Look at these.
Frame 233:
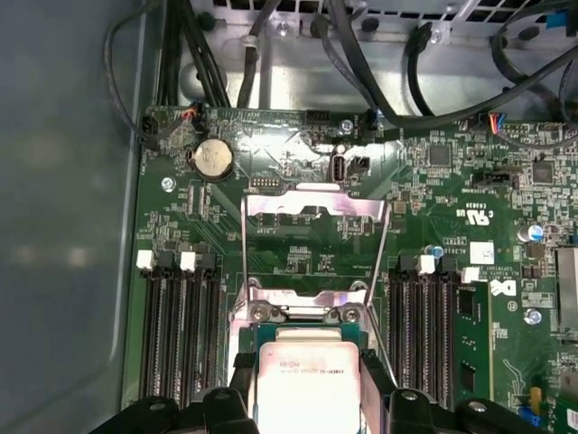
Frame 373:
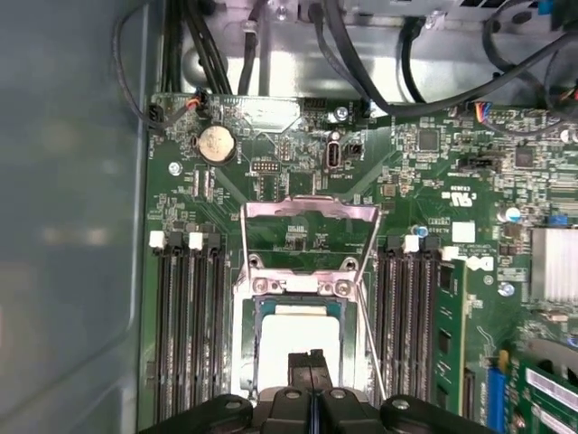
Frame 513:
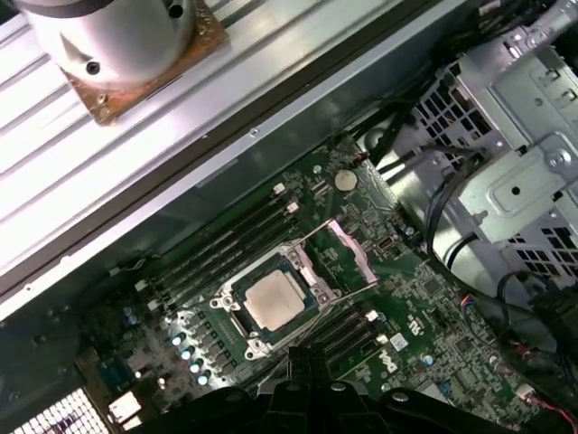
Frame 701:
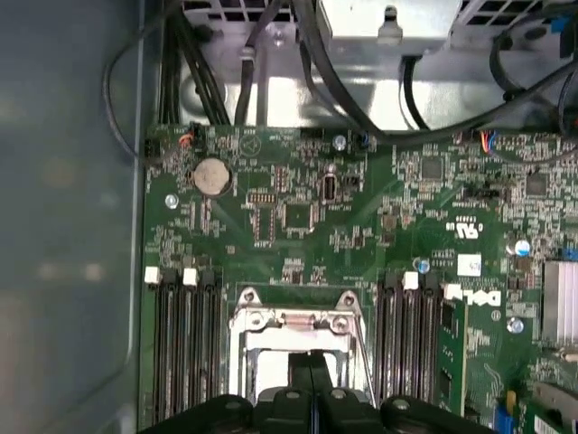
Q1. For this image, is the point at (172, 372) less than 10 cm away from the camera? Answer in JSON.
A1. {"estimate": false}

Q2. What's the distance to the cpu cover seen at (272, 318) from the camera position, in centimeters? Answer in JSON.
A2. {"estimate_cm": 19.7}

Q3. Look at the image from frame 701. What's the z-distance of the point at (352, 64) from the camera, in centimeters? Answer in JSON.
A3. {"estimate_cm": 21.5}

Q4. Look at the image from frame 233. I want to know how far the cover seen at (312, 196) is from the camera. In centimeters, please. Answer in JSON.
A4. {"estimate_cm": 14.3}

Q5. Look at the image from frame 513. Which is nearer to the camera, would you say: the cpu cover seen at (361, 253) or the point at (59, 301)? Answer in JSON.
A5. {"estimate": "point at (59, 301)"}

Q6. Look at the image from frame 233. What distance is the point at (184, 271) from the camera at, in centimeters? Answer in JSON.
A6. {"estimate_cm": 17.8}

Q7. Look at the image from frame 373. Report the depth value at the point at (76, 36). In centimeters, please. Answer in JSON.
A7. {"estimate_cm": 13.3}

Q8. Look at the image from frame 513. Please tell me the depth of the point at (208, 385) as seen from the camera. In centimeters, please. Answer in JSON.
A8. {"estimate_cm": 31.8}

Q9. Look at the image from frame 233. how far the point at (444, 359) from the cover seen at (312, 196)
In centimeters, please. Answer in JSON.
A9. {"estimate_cm": 11.2}

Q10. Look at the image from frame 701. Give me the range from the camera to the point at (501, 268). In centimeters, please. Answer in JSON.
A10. {"estimate_cm": 19.8}

